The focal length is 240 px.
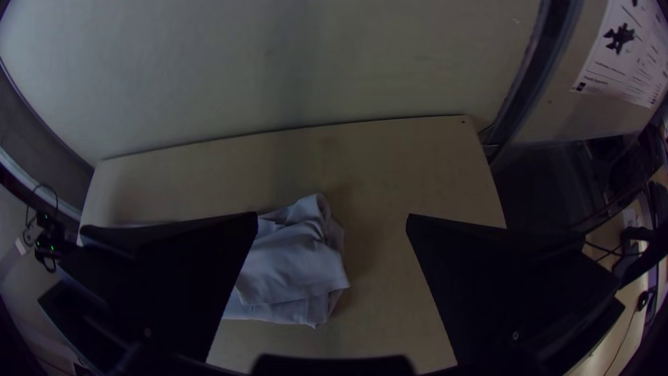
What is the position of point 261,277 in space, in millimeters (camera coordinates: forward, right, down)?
(328, -111, 184)

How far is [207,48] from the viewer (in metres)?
0.341

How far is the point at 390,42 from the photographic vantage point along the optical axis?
13.71 inches

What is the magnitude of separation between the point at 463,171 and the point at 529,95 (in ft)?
0.926

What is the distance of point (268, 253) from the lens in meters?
0.340

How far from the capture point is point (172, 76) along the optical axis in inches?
14.87

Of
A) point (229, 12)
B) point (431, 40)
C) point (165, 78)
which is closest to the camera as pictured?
point (229, 12)

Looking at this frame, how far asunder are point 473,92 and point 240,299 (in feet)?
1.912

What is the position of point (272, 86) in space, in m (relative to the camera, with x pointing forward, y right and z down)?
(0.426, -0.113, -0.136)

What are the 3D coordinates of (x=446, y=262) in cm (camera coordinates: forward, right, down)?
(7.2, 4.0, 3.6)

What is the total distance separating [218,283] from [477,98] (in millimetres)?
543

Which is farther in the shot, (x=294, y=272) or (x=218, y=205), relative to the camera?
(x=218, y=205)

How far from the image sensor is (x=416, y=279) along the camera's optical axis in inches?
12.59

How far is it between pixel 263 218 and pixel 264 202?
34 mm

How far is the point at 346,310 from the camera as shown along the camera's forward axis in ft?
1.014

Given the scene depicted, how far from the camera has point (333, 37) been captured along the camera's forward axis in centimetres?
34.4

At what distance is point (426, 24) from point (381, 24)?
0.243 ft

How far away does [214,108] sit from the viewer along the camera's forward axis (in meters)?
0.464

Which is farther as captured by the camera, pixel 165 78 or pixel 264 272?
pixel 165 78

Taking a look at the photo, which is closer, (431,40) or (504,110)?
(431,40)

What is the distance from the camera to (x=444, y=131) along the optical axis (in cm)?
45.0

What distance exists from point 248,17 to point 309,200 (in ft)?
1.002

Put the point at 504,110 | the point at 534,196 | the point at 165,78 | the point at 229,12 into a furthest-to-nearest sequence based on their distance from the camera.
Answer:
the point at 534,196 > the point at 504,110 > the point at 165,78 > the point at 229,12
